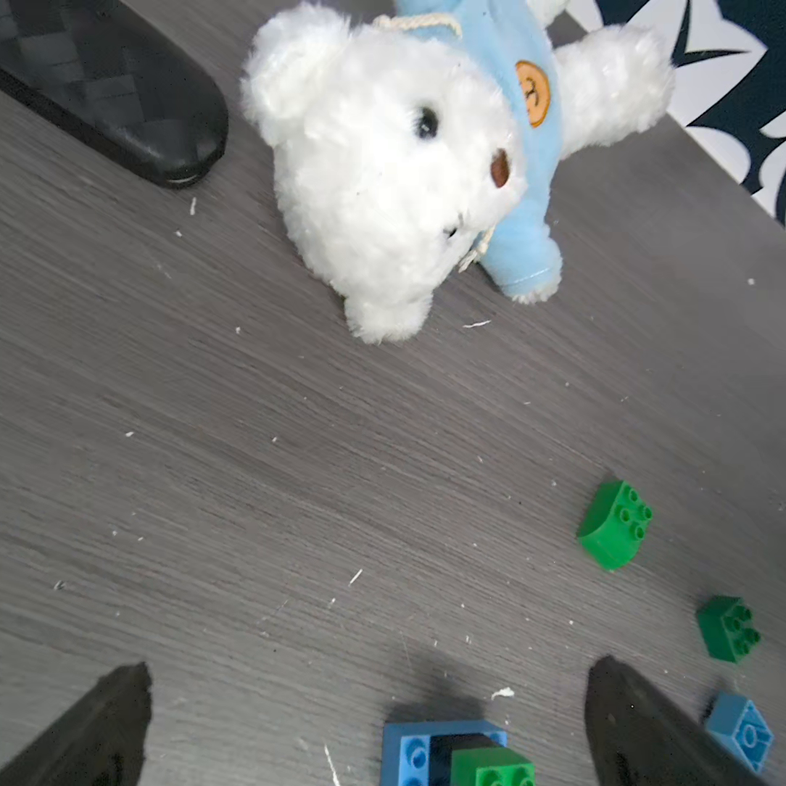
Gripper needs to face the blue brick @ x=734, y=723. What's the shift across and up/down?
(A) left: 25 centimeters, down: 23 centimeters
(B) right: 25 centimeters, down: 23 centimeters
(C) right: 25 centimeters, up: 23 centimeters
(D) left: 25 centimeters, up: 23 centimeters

(B)

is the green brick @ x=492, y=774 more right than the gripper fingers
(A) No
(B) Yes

(B)

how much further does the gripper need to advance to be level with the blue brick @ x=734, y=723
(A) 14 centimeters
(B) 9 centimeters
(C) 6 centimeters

(A)

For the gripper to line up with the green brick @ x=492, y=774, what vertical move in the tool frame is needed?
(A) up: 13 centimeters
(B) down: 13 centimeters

(B)

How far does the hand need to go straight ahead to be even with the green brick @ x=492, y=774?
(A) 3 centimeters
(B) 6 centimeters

(B)

